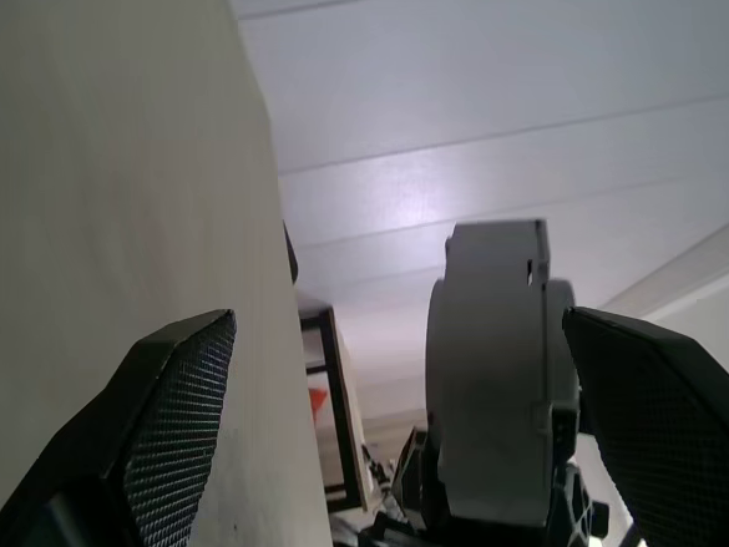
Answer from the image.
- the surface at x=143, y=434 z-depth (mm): 63
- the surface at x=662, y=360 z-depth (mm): 72
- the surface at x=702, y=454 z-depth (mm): 64
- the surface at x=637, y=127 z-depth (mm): 879
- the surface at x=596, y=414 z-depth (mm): 92
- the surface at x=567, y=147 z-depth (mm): 896
